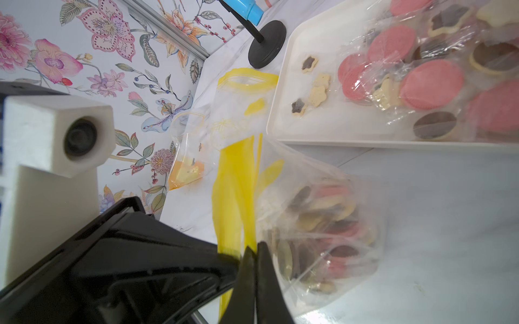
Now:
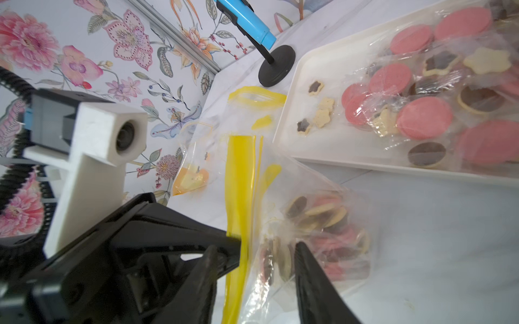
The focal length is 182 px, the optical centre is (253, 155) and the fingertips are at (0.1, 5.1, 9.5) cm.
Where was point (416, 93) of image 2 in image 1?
[422, 57]
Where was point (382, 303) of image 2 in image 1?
[391, 290]
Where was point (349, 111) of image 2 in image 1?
[346, 85]
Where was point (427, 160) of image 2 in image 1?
[435, 132]
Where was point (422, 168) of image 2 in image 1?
[430, 141]
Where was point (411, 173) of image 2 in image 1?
[418, 147]
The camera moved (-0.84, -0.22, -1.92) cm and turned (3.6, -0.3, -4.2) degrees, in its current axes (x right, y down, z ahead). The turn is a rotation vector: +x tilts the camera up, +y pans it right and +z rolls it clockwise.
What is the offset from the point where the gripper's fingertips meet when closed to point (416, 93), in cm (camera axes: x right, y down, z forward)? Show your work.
Match in image 1: (422, 57)
Lens distortion: small, but non-square pixels can throw off triangulation
Depth ≈ 20.8 cm
Right of the camera ≈ 18.8 cm
Down from the camera ≈ -6.6 cm
From the fingertips = (right, down, depth) - fingertips = (18.8, -6.6, 20.8) - (0.1, 5.1, 9.5) = (18.7, -11.7, 11.3) cm
If I closed now, would that point be between the fingertips? no
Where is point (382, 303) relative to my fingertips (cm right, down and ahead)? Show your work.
Match in image 1: (391, 290)
Lens distortion: small, but non-square pixels can throw off triangulation
Depth ≈ 18.9 cm
Right of the camera ≈ 13.4 cm
Down from the camera ≈ 14.4 cm
From the fingertips = (right, down, depth) - fingertips = (13.4, 14.4, 18.9) - (0.1, 5.1, 9.5) = (13.3, 9.3, 9.4) cm
If I closed now, would that point be between the fingertips? no
